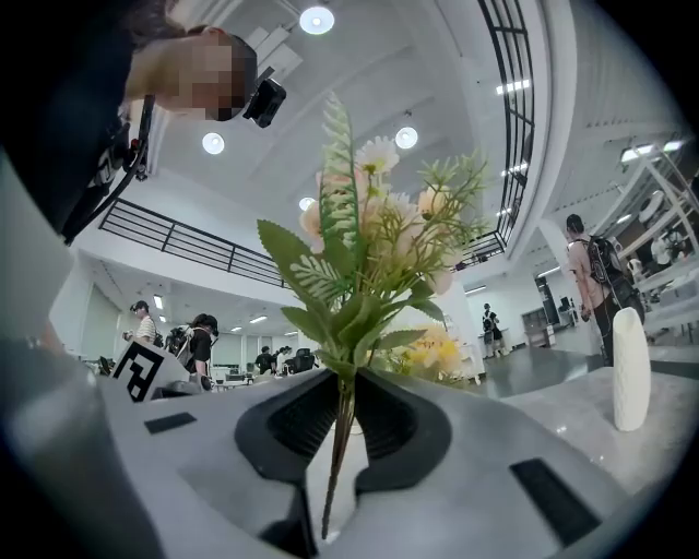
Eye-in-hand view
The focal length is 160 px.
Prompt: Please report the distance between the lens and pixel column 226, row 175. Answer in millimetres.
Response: 3220

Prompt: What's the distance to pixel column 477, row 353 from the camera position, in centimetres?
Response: 233.8

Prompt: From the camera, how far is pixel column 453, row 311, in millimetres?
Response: 2814

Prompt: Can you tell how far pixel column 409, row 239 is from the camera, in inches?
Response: 4.0

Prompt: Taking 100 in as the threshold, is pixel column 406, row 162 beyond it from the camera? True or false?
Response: true

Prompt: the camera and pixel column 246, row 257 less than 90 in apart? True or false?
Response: false

